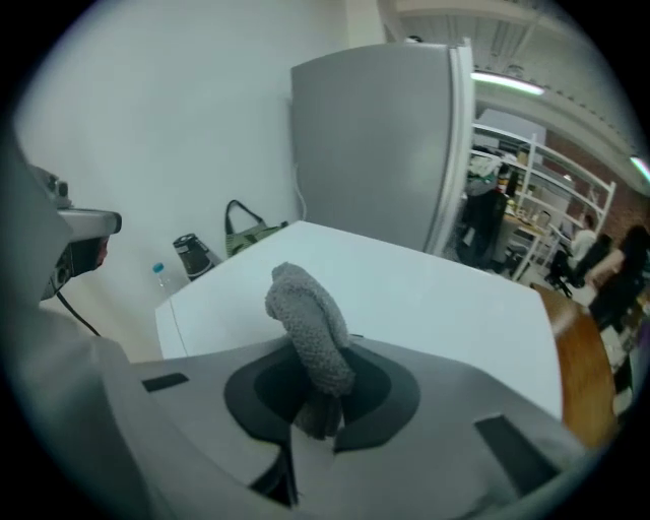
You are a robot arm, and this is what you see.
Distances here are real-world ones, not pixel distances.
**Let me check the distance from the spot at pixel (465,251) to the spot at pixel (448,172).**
about 51.8 inches

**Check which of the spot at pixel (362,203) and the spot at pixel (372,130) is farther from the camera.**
the spot at pixel (362,203)

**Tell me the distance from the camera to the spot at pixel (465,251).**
about 46.1 inches

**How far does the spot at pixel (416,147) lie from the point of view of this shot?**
about 13.2 inches

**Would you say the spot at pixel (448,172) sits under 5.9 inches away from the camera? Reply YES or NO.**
NO

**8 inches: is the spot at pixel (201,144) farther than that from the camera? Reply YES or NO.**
YES

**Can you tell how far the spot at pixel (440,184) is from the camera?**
about 14.3 inches

